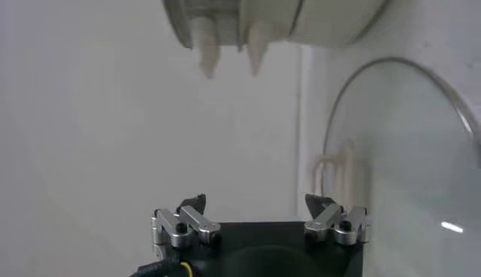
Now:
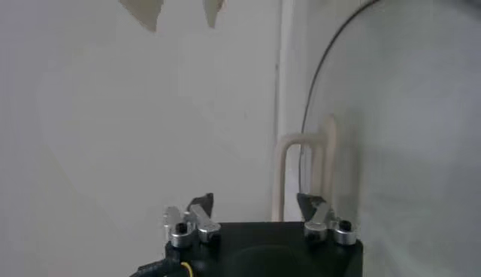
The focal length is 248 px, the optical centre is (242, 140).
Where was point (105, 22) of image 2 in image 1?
[154, 60]
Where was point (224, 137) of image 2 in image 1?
[252, 156]
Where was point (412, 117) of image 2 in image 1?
[406, 143]
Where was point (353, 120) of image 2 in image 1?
[366, 144]
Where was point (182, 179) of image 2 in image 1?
[214, 193]
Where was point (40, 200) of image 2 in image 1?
[92, 210]
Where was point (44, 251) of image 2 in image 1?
[93, 256]
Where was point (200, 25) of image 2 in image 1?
[232, 61]
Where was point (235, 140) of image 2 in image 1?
[261, 159]
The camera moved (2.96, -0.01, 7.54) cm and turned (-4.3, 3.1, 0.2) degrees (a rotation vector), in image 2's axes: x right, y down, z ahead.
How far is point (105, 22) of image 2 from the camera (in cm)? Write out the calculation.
Match in image 1: (154, 60)
Lens distortion: small
With the camera's turn undone = (154, 60) rotated by (4.3, -3.1, -0.2) degrees = (136, 37)
Disparity in x = 136 - 105 = 31 px
Pixels from centre = 136 - 242 = -106 px
Depth = (focal length * move right - pixels from centre * move ahead) / disparity = (248 * 2.96 - (-106) * 7.54) / 31 = (734.08 - (-799.24)) / 31 = 1533.32 / 31 = 49.5 cm
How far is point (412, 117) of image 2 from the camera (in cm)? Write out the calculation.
Match in image 1: (406, 143)
Lens distortion: small
With the camera's turn undone = (406, 143) rotated by (4.3, -3.1, -0.2) degrees = (388, 124)
Disparity in x = 388 - 412 = -24 px
Pixels from centre = 388 - 242 = 146 px
Depth = (focal length * move right - pixels from centre * move ahead) / disparity = (248 * 2.96 - 146 * 7.54) / (-24) = (734.08 - 1100.84) / (-24) = -366.76 / (-24) = 15.3 cm
